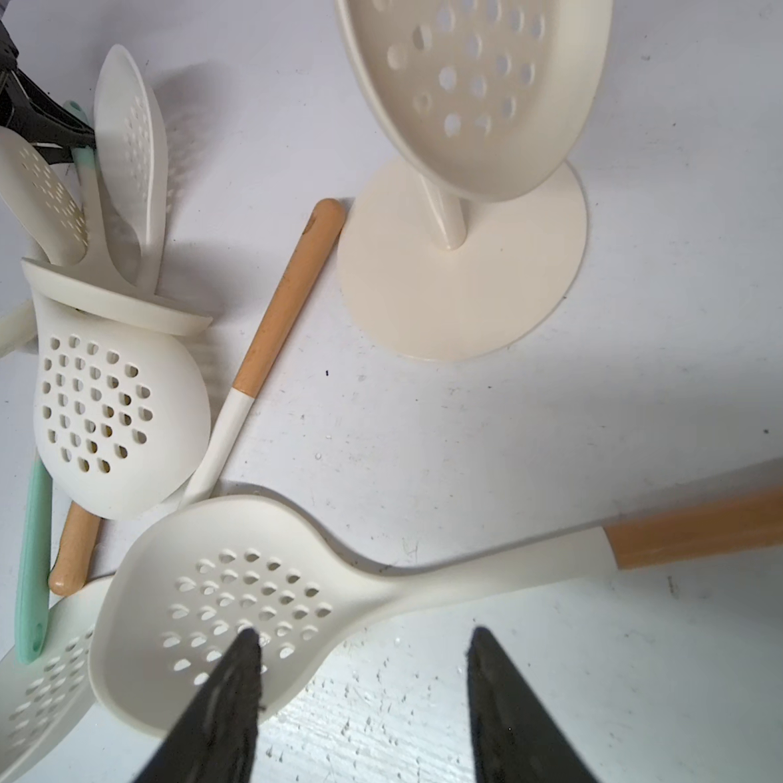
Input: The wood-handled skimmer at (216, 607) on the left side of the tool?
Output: yes
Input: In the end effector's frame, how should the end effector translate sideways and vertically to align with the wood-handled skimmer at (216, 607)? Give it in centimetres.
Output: 7.2 to the left and 10.2 down
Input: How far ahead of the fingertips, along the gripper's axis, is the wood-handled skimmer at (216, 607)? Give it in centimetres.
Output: 9.4
